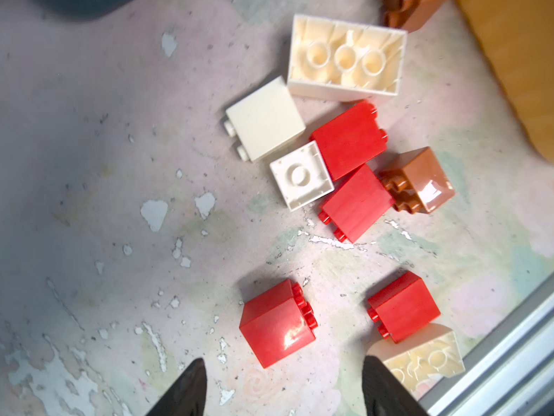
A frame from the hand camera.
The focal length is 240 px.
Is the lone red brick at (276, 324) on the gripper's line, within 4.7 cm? Yep.
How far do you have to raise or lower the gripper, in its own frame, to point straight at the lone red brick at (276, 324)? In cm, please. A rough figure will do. Down 3 cm.
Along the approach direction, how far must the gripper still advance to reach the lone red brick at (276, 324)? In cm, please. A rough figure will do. 5 cm.
